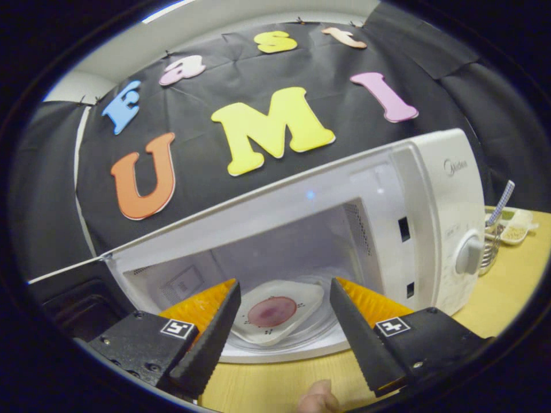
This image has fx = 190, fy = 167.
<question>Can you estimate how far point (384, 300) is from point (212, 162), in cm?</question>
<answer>55.6 cm</answer>
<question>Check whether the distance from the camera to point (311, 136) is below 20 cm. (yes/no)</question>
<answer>No</answer>
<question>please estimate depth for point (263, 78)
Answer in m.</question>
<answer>0.535 m</answer>
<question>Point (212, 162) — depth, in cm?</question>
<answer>52.7 cm</answer>
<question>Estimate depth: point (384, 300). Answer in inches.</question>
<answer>3.9 in</answer>
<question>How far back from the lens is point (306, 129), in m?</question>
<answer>0.522 m</answer>
